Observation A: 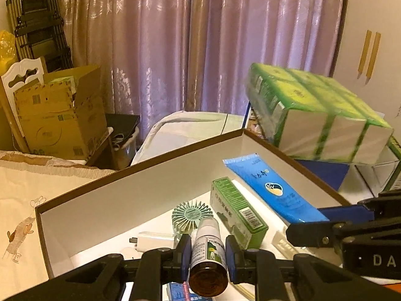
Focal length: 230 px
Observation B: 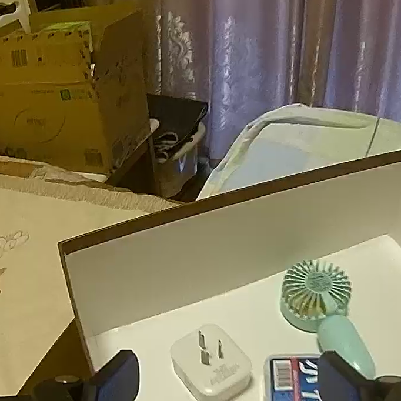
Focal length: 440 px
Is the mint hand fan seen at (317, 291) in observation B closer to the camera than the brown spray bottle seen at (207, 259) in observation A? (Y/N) N.
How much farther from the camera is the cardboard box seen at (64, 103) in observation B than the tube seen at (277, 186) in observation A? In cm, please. 79.4 cm.
